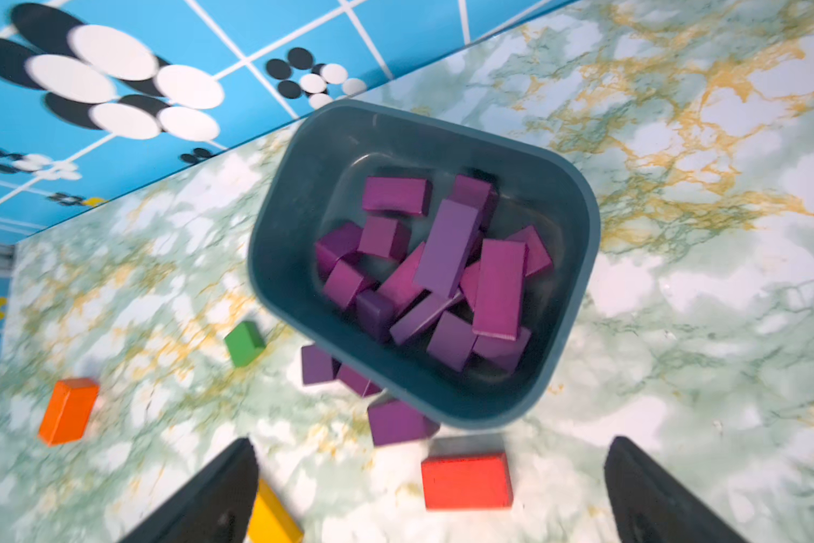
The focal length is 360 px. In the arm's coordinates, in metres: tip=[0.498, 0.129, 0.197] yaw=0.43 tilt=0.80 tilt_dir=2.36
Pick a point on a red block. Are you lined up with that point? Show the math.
Red block: at (467, 482)
Going straight down, the gripper lands at: (496, 405)
Offset right in the image ~ -0.029 m
Offset up in the image ~ -0.052 m
Image right, in the arm's axes = (cos(yaw), sin(yaw)) = (cos(0.43), sin(0.43)) = (0.909, 0.417)
Image up, in the arm's axes = (-sin(yaw), cos(yaw)) = (-0.417, 0.909)
Move = offset right * image right + offset up * image up = -0.029 * (0.909, 0.417) + (-0.052) * (-0.417, 0.909) = (-0.005, -0.059) m
Goal = tip + move = (0.498, 0.129) + (-0.005, -0.059) = (0.493, 0.070) m
Distance to move = sqrt((-0.005)**2 + (-0.059)**2) = 0.059 m
Lined up (within 0.02 m)? 0.059 >= 0.02, so no
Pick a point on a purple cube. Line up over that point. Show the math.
Purple cube: at (453, 338)
Going straight down, the gripper lands at: (496, 405)
Offset right in the image ~ -0.032 m
Offset up in the image ~ 0.037 m
Image right, in the arm's axes = (cos(yaw), sin(yaw)) = (cos(0.43), sin(0.43)) = (0.909, 0.417)
Image up, in the arm's axes = (-sin(yaw), cos(yaw)) = (-0.417, 0.909)
Move = offset right * image right + offset up * image up = -0.032 * (0.909, 0.417) + 0.037 * (-0.417, 0.909) = (-0.045, 0.020) m
Goal = tip + move = (0.498, 0.129) + (-0.045, 0.020) = (0.453, 0.149) m
Distance to move = sqrt((-0.045)**2 + 0.020**2) = 0.049 m
Lined up before the move (within 0.02 m)? 0.049 >= 0.02, so no
